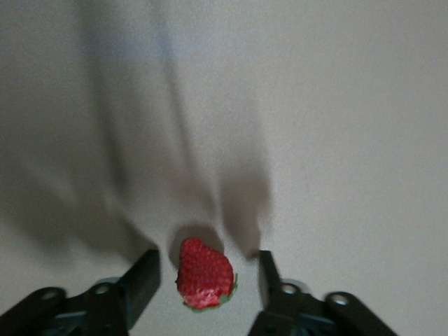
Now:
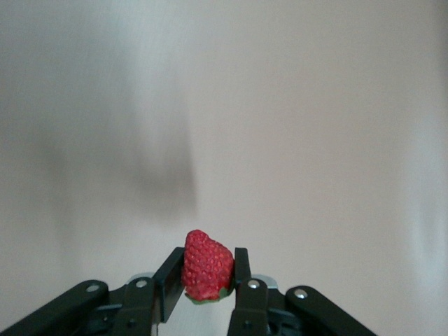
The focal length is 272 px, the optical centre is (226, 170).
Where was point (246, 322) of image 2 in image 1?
on the gripper
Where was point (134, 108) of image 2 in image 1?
out of view
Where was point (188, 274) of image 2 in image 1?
moved
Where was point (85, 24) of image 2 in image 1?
out of view
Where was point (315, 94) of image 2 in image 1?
out of view
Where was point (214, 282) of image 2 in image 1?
moved
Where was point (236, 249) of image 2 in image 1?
on the gripper
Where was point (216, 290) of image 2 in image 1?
moved
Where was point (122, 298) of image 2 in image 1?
on the gripper
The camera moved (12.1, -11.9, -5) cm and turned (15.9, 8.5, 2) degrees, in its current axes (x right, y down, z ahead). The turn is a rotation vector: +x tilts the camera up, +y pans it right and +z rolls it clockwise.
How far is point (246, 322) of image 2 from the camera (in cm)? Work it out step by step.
Match in image 1: it moves with the camera, so can't triangulate
Depth by eye ≈ 8.7 cm
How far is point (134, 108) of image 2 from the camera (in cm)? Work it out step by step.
Match in image 1: out of view, so can't triangulate
Depth by eye ≈ 20.9 cm
